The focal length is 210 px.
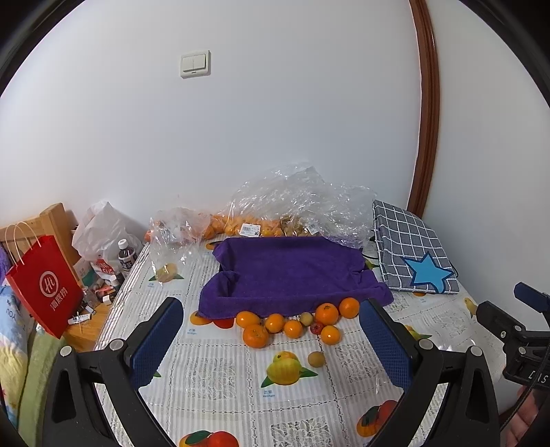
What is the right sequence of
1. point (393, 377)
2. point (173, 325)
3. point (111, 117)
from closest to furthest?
point (393, 377)
point (173, 325)
point (111, 117)

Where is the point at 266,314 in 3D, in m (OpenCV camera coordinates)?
(-0.008, 0.139, 0.372)

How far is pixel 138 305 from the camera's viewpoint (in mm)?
368

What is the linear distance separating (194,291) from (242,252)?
0.158m

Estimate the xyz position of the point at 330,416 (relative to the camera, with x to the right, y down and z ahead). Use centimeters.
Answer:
(8.2, 24.7, 20.8)

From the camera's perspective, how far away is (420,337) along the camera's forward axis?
300 mm

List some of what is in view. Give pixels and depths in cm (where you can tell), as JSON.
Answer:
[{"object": "tablecloth", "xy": [220, 374], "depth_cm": 26.6}, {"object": "purple towel-lined tray", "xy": [288, 271], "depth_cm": 48.1}, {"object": "red paper bag", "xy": [44, 285]}, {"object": "small red fruit", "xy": [316, 328], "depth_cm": 33.9}, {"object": "brownish round fruit", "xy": [316, 358], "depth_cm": 28.8}]

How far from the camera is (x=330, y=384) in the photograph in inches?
10.03

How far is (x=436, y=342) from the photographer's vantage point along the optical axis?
28.1cm

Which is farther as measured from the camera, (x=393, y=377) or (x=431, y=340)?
(x=431, y=340)

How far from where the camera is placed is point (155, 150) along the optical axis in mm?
551

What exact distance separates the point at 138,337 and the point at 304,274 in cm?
42.6

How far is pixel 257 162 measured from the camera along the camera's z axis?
615 millimetres

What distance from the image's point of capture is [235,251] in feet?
1.711

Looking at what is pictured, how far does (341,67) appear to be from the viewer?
47.0 cm

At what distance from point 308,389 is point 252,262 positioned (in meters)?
0.319

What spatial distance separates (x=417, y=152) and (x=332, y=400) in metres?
0.837

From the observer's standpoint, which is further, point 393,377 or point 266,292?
point 266,292
